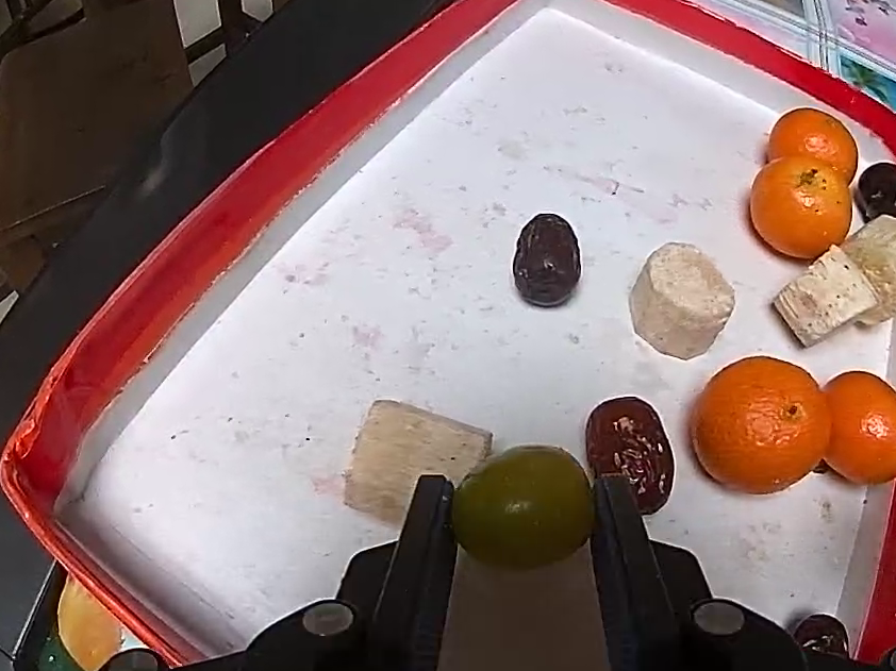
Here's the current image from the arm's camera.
The red-rimmed white tray near [299, 129] would vanish from the frame earliest under a pan in which direction, right or left?
1. left
2. right
2
A card covers exactly one half of the image, left or right. Which half must it be if the part of the red-rimmed white tray near [299, 129] is hidden?
1. left
2. right
1
